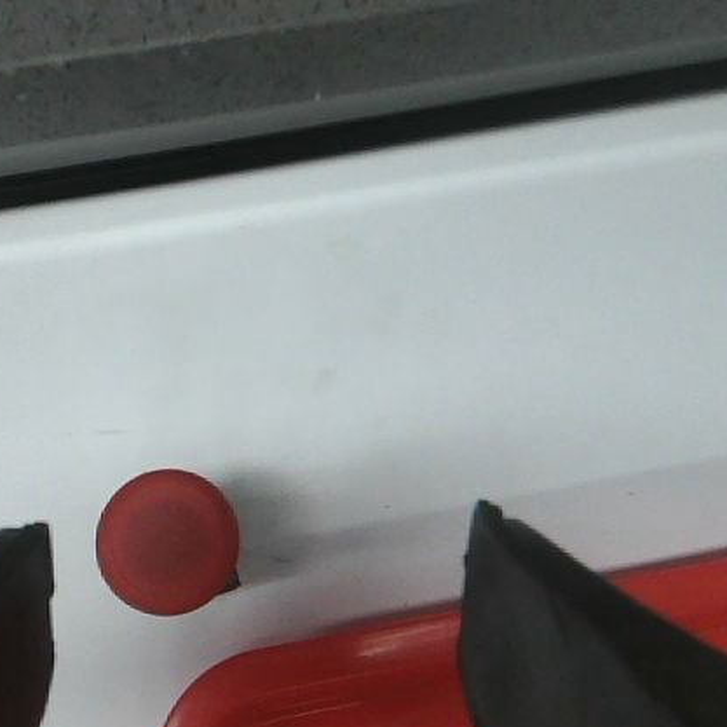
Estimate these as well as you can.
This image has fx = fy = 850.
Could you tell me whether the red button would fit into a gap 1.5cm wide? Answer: no
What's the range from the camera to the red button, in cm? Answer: roughly 23cm
